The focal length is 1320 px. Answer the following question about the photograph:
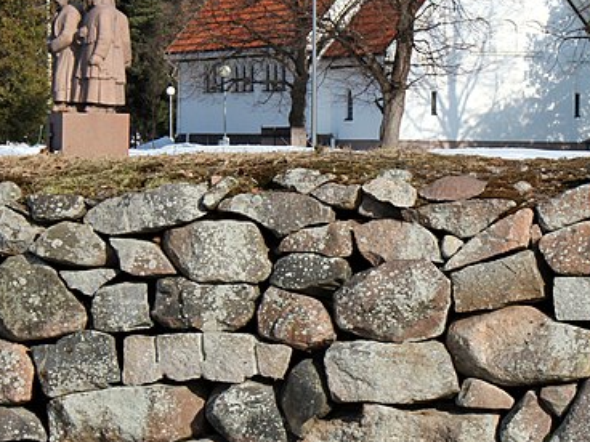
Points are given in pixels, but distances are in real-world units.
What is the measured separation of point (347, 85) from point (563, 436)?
31770 mm

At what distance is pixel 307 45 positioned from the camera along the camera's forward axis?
3413 cm

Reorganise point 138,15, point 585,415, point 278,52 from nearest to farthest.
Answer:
point 585,415 → point 278,52 → point 138,15

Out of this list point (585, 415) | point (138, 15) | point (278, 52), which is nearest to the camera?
point (585, 415)

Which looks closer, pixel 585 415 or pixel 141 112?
pixel 585 415

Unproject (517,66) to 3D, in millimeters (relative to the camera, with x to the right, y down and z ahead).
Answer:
(6454, -4494, 37896)

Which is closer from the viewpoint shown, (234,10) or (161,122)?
(234,10)

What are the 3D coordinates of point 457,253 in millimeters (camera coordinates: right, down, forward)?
(772, 156, 6231)

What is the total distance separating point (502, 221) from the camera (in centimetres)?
619

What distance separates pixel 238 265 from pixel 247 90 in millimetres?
35297

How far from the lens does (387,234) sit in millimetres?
6308

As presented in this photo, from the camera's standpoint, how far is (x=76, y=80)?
40.0 feet

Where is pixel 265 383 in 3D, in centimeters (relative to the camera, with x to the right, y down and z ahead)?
(-14, 79, 647)

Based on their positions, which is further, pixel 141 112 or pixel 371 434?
pixel 141 112

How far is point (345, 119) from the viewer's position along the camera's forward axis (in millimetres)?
37754

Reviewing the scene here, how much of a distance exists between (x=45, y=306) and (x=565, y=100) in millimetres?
33357

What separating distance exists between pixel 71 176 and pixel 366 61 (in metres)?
24.5

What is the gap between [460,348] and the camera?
6.18 meters

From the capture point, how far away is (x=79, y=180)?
6966 mm

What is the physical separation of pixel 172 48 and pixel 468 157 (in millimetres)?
34604

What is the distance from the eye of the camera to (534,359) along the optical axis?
607 centimetres

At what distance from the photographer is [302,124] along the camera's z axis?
36.8 m

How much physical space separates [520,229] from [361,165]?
3.26ft
